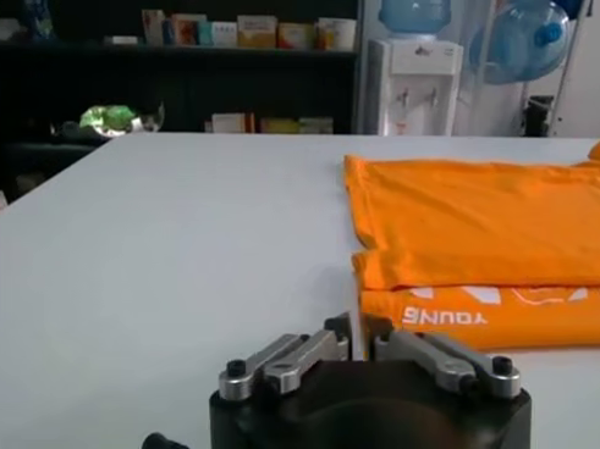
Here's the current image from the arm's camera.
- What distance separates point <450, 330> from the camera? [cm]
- 23.0 centimeters.
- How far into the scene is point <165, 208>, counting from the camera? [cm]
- Depth: 39.4 centimeters.
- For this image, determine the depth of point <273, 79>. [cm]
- Depth: 178.3 centimeters.
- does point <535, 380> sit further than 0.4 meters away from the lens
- no
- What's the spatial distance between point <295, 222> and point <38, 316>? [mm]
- approx 195 millimeters
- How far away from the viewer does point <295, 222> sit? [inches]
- Its depth is about 14.2 inches.
